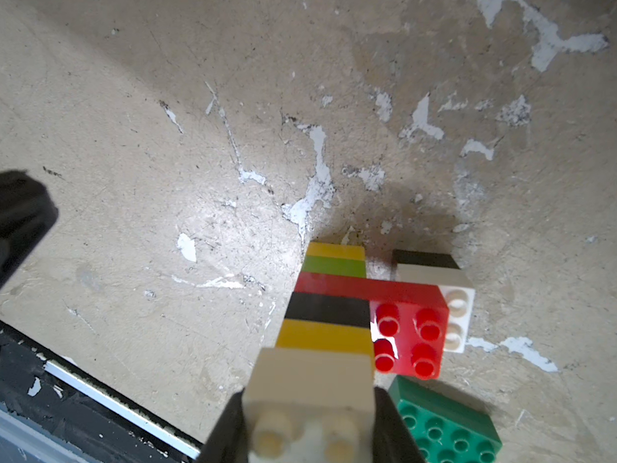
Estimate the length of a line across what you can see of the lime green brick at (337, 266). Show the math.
Actual size ≈ 3.0 cm
Edges: (303, 263), (365, 269)
Size in pixels = √((365 - 303)² + (269 - 263)²) = 62 px
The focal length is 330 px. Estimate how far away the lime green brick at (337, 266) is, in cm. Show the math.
Depth = focal length × actual size / size in pixels = 330 × 3.0 / 62 = 16.0 cm
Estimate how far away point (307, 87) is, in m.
0.17
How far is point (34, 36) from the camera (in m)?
0.18
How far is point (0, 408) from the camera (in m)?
0.26
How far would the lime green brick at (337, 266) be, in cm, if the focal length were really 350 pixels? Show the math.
Depth = focal length × actual size / size in pixels = 350 × 3.0 / 62 = 16.9 cm
